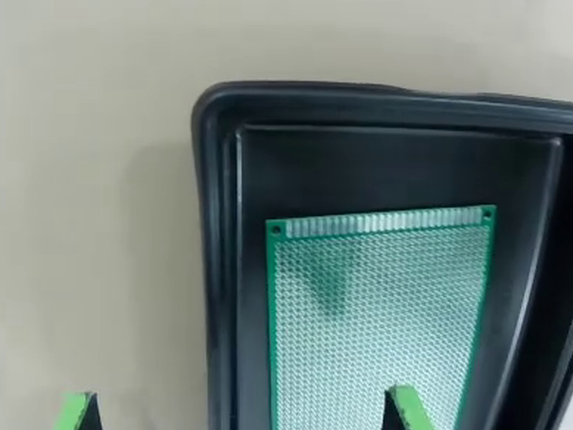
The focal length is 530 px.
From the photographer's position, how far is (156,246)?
16.1 centimetres

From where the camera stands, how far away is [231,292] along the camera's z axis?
0.137 m

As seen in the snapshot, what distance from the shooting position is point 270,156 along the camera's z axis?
15.7cm

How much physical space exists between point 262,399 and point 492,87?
0.445ft

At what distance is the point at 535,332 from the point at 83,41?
18.9cm

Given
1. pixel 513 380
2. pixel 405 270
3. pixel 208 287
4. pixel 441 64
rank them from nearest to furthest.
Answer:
pixel 208 287 → pixel 441 64 → pixel 405 270 → pixel 513 380

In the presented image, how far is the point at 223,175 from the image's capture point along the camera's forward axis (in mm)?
126

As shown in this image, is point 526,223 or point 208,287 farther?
point 526,223

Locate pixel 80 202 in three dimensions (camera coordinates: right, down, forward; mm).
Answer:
(-62, -4, 152)

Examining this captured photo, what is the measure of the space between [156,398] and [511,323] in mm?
139

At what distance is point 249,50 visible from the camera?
0.481 ft

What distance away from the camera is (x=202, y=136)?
121 millimetres

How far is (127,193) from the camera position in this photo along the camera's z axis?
15.4cm

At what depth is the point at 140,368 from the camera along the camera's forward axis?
17.4 cm

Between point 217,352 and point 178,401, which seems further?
point 178,401

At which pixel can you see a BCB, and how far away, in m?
[376,342], 0.187 m

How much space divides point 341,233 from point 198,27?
3.05 inches

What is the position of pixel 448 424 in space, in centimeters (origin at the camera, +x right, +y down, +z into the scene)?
(7.1, 8.9, 20.8)
